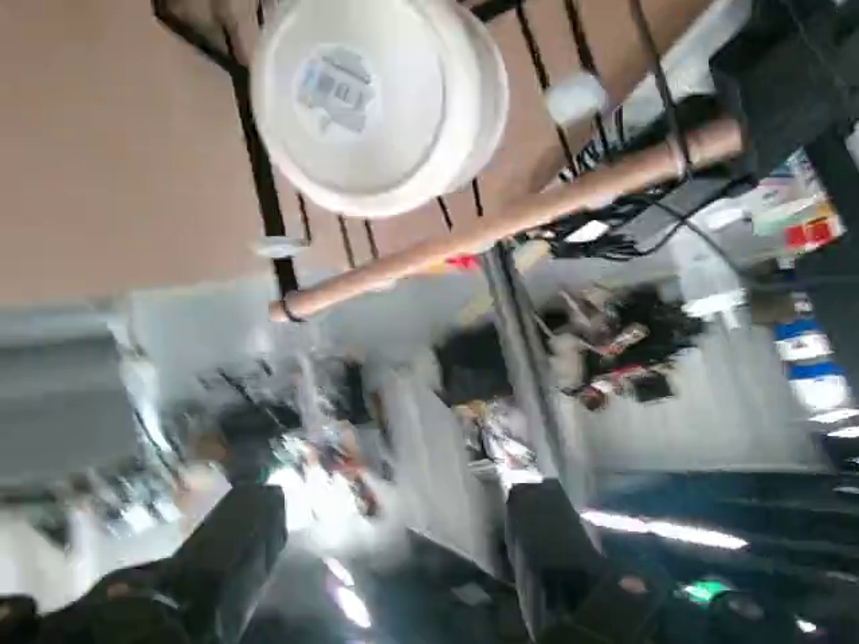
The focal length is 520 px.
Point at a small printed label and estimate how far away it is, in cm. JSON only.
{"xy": [341, 87], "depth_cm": 18.5}
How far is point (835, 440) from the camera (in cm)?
532.3
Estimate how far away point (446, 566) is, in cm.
559.6
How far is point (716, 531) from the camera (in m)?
5.37
